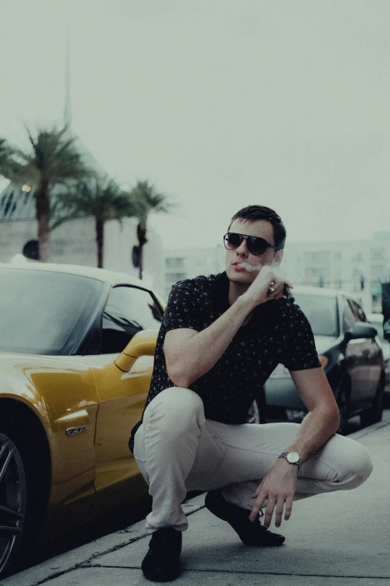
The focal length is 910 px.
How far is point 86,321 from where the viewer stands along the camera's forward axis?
444 centimetres

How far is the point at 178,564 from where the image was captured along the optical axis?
339 cm

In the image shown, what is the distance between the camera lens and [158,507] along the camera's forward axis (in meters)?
3.34

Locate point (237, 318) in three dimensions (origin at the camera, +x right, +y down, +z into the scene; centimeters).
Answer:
(15, 9, 328)

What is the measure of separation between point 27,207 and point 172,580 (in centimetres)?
6347

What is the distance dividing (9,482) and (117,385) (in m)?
0.94

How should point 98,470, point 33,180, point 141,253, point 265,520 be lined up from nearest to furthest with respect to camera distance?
point 265,520
point 98,470
point 33,180
point 141,253

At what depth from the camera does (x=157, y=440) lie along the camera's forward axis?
130 inches

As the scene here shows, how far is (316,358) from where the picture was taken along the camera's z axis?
362cm

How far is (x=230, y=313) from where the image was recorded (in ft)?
10.8

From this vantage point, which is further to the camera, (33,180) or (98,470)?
(33,180)

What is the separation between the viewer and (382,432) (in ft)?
29.3

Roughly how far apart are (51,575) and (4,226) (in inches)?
2482

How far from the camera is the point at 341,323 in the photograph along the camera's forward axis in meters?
9.49

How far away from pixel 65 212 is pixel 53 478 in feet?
148

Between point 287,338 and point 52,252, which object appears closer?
point 287,338

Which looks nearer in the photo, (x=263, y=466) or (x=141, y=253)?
(x=263, y=466)

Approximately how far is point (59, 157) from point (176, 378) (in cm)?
3377

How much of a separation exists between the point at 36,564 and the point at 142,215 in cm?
4092

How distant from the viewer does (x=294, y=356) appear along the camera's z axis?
141 inches

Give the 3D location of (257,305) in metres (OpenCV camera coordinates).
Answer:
(0.23, 0.05, 3.42)

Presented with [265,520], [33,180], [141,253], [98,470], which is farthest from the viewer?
[141,253]

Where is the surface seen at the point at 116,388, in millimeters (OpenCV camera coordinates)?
(-370, 450, 4269)
